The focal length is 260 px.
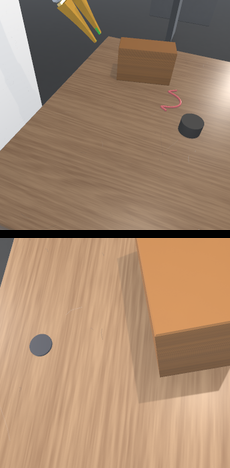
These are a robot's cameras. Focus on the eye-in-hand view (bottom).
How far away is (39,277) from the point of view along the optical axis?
0.270 metres

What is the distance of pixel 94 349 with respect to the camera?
230 millimetres

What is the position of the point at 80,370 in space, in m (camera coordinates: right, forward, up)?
(-0.030, 0.226, -0.016)

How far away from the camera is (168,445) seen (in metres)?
0.192

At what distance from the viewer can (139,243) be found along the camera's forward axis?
0.497 feet

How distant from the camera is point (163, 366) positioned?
7.18 inches

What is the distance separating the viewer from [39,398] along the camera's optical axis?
0.225 meters

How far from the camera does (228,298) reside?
0.129m

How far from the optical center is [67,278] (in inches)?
10.32

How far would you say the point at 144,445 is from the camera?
195mm
